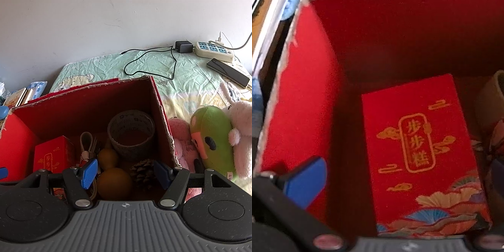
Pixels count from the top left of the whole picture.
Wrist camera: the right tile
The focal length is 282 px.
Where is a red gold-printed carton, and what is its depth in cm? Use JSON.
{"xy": [422, 154], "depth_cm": 20.9}
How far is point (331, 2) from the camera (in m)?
0.205
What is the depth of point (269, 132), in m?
0.139
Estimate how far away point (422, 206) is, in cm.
19.0
